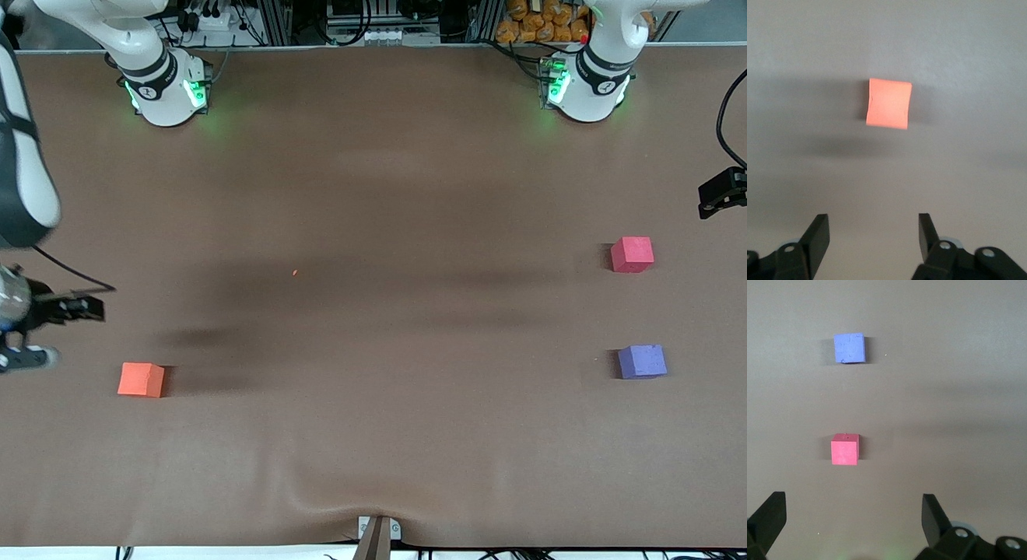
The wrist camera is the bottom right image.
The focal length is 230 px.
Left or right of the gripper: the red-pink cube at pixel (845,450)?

Left.

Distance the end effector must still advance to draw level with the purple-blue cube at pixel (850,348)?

Approx. 34.1 cm.

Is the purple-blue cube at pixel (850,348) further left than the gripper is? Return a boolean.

True

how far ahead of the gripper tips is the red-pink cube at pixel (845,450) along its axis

Approx. 37.5 cm.

